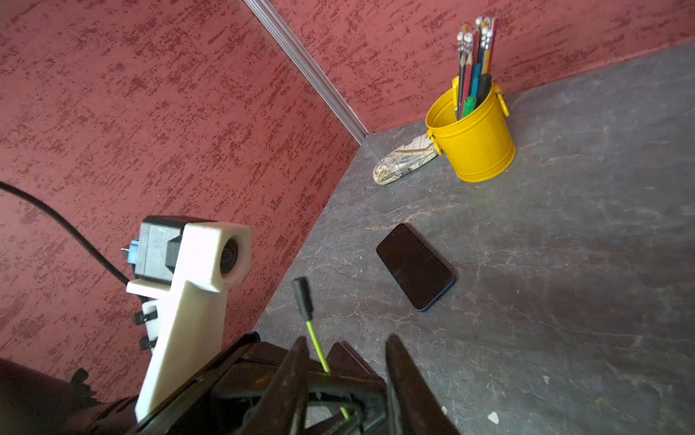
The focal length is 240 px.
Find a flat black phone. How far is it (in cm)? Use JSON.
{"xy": [415, 265], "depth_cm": 37.7}
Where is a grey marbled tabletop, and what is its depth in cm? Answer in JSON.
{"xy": [564, 301], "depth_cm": 24.7}
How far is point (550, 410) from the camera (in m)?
0.213
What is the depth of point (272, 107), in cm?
64.8
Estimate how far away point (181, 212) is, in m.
0.542
